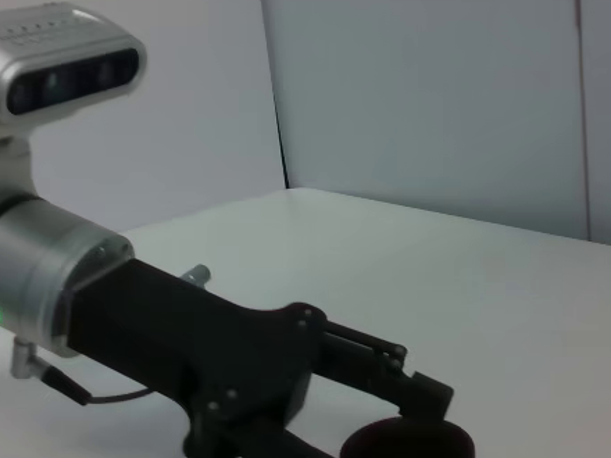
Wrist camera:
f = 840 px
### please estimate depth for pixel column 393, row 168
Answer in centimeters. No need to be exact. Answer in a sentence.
Pixel column 393, row 168 appears at a camera distance of 82 cm.

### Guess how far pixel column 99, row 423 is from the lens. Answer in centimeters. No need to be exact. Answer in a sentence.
From where the picture was taken, pixel column 99, row 423 is about 44 cm away.

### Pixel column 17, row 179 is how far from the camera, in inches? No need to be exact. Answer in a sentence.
Pixel column 17, row 179 is at a depth of 14 in.

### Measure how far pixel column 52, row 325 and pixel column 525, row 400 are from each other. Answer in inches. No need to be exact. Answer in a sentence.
The real-world distance between pixel column 52, row 325 and pixel column 525, row 400 is approximately 9 in.

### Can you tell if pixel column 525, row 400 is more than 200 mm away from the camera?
yes

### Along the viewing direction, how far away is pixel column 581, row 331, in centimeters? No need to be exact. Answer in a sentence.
Pixel column 581, row 331 appears at a camera distance of 48 cm.

